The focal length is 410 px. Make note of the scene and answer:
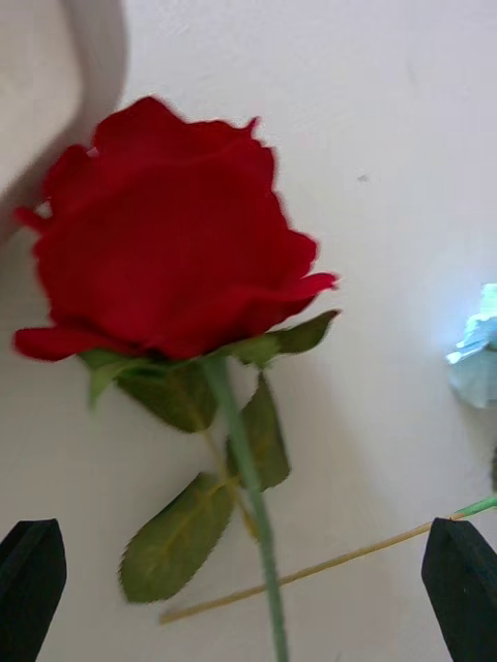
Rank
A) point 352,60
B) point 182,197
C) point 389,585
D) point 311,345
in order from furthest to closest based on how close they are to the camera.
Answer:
point 389,585, point 352,60, point 311,345, point 182,197

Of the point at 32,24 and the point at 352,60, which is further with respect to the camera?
the point at 352,60

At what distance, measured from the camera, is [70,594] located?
154mm

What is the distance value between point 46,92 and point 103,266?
5.4cm

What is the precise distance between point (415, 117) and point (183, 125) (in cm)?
15.8

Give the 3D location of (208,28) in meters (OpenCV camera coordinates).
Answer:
(-0.015, -0.122, 0.162)

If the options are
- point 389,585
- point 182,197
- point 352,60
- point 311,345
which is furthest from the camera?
point 389,585

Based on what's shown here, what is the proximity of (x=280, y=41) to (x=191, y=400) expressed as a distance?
15.8 centimetres

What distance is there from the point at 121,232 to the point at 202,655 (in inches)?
7.30

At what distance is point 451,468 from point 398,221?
13.9cm

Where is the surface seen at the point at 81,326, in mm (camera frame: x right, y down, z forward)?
(-44, -1, 109)

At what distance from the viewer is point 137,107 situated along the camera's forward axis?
90mm

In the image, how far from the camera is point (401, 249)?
0.203 m

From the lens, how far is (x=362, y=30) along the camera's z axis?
0.188m

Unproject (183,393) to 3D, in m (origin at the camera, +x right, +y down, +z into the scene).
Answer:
(-0.025, 0.025, 0.162)

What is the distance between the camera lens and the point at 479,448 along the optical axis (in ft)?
0.759

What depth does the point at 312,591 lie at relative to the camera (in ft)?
0.637

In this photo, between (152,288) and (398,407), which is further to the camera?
(398,407)

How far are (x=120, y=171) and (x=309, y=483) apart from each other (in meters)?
0.159

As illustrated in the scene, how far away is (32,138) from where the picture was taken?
4.24 inches

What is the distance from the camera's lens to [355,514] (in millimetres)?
201

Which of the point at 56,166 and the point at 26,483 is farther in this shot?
the point at 26,483

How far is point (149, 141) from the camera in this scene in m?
0.092
